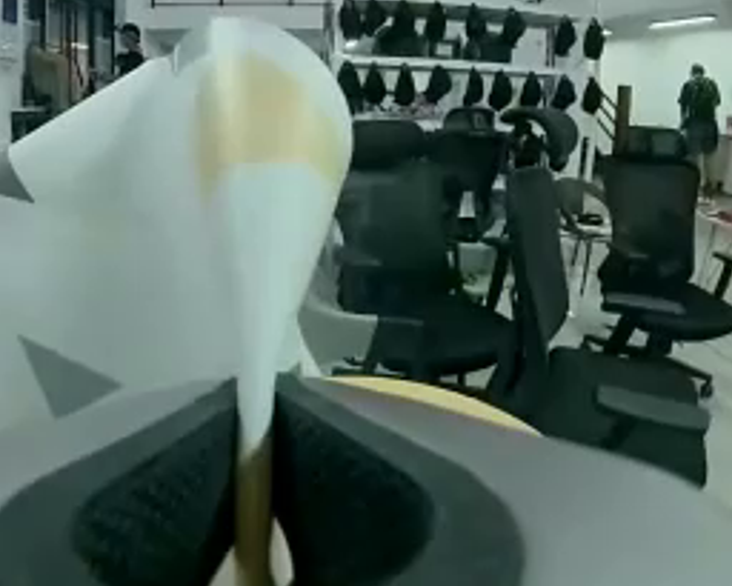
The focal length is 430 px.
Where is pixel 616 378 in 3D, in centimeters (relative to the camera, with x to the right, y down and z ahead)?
(70.4, 26.5, 122.7)

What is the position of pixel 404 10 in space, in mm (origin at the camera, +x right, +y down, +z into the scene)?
(322, -1759, 2378)

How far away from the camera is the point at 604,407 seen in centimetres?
89.6

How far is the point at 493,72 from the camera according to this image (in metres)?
2.684

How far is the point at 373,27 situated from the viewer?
2.393 metres

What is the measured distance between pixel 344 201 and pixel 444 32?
1.679m

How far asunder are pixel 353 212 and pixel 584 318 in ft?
6.102

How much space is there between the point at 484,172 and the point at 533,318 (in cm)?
172.8

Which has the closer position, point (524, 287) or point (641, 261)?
point (524, 287)

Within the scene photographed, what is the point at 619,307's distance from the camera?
1360 mm

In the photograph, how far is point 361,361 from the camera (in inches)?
47.33

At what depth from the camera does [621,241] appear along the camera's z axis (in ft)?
6.445

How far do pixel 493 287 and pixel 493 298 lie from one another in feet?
0.140

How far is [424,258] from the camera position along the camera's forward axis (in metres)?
1.773

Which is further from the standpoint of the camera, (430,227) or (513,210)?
(430,227)

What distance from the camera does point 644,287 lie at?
2.003 meters
